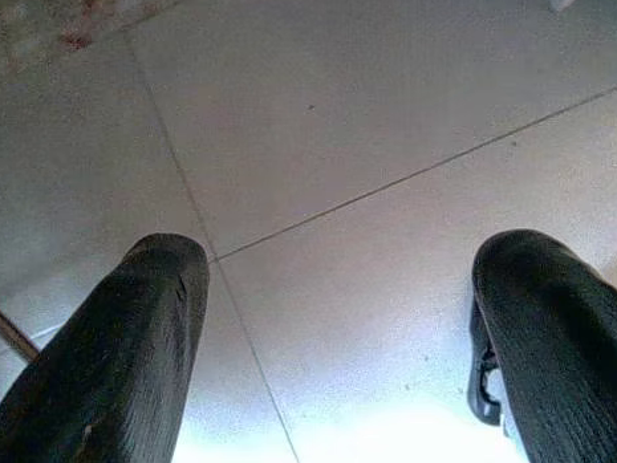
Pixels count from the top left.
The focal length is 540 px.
**Which object lies further away from the lens, the spot at x=191, y=325 or the spot at x=56, y=0?**
The spot at x=56, y=0.

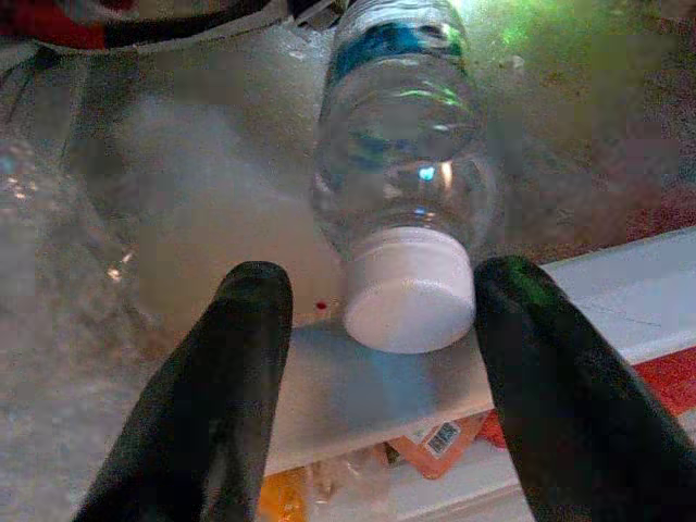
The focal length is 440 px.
**Which object lies further away from the lens, the white cap at x=407, y=293 or the spot at x=201, y=48?**
The spot at x=201, y=48.

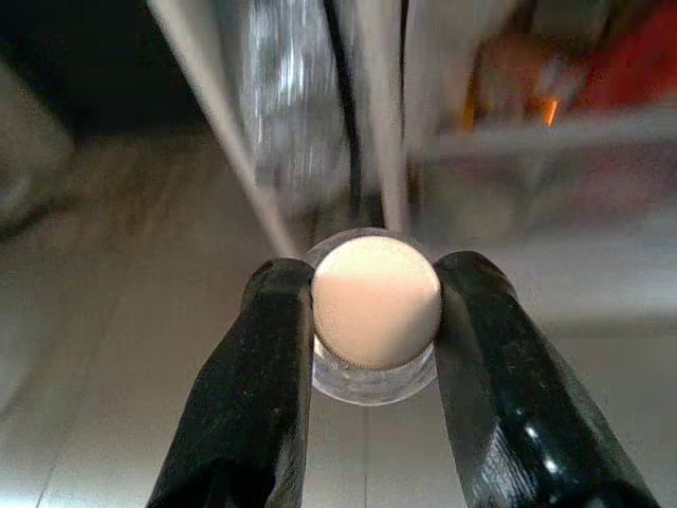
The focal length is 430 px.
**Which object lies further away from the lens, the spot at x=369, y=309 or the spot at x=366, y=448?**
The spot at x=366, y=448.

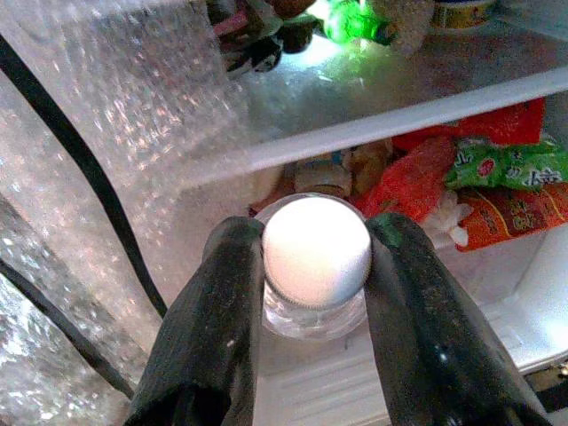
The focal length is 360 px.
**Which object lies further away from the lens, the white lid at x=315, y=248 or the spot at x=98, y=277?**
The spot at x=98, y=277.

